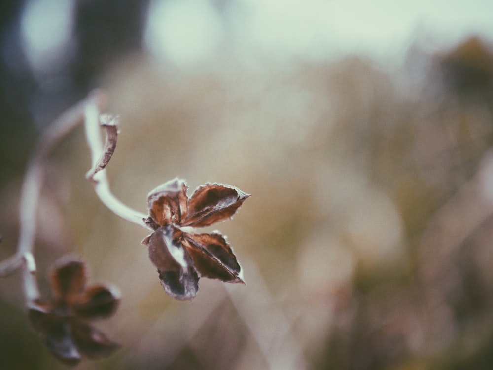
<question>Tell me the width of the dark blurred shape at (74, 314) in the real world. Use cm.</question>
<answer>approx. 1.2 centimeters</answer>
<question>How far is the brown petal at (173, 263) from where the picture was taken, in cm?</question>
<answer>approx. 6.3 centimeters</answer>
